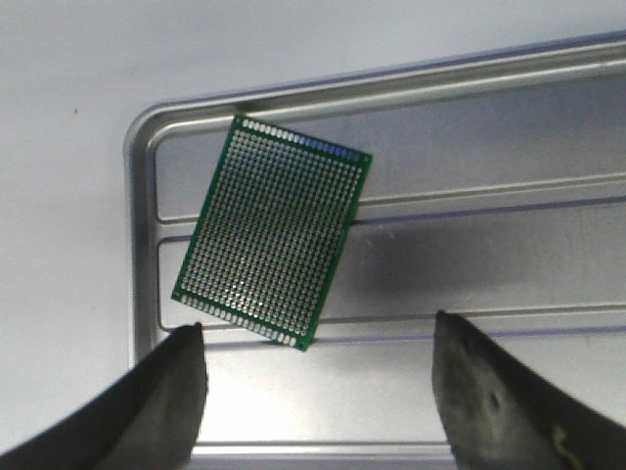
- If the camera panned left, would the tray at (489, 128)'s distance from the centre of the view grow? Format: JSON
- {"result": "yes"}
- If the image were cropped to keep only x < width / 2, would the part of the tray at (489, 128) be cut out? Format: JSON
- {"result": "yes"}
